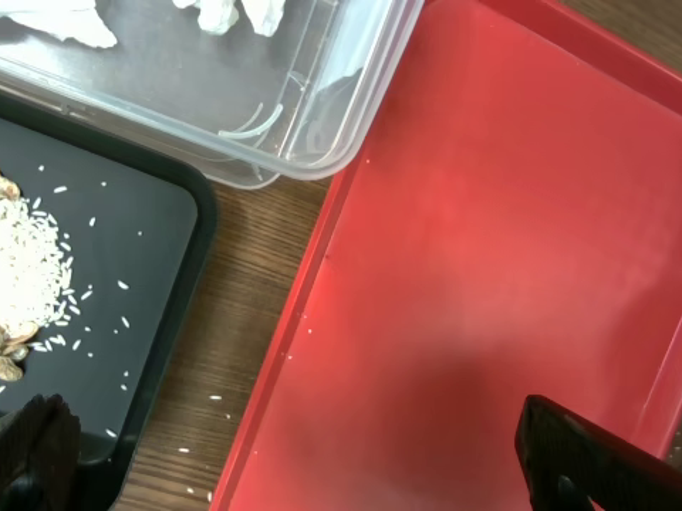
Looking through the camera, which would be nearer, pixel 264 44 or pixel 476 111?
pixel 264 44

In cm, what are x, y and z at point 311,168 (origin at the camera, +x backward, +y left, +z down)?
(-16.4, 1.1, -3.1)

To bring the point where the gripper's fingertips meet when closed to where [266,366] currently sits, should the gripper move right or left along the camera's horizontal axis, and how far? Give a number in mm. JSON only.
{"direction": "left", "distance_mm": 34}

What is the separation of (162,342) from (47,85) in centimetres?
13.9

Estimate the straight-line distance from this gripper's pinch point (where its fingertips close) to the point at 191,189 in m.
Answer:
0.18

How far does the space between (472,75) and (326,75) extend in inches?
3.79

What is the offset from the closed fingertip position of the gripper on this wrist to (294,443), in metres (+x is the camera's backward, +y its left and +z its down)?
(-0.184, 0.019, 0.081)

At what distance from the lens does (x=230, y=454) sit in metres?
0.27

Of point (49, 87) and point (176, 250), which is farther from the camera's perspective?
point (176, 250)

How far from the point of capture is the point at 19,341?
0.22m

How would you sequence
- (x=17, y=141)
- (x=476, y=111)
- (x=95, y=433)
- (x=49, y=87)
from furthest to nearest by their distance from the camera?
(x=476, y=111)
(x=95, y=433)
(x=17, y=141)
(x=49, y=87)

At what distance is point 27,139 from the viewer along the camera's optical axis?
0.22m

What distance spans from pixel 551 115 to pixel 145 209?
0.842 feet

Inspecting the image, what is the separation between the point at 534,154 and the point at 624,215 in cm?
8.3

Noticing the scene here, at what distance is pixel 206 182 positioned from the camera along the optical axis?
232mm

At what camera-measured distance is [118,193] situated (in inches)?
9.23

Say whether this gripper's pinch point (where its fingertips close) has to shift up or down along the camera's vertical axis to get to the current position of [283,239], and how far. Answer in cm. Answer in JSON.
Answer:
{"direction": "up", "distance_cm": 4.3}

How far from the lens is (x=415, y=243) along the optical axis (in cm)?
28.8

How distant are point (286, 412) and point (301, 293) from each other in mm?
74

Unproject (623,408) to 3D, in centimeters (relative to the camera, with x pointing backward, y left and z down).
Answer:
(-34.9, -20.2, 11.0)

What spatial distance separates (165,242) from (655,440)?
0.37 meters

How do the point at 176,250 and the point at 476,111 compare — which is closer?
the point at 176,250

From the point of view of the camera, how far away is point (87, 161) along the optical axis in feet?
0.75

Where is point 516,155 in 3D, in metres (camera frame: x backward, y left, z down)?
(-0.302, -0.110, -0.063)

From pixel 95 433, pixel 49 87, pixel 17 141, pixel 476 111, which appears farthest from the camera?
pixel 476 111

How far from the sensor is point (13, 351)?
22.4cm

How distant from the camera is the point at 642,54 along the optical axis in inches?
12.01
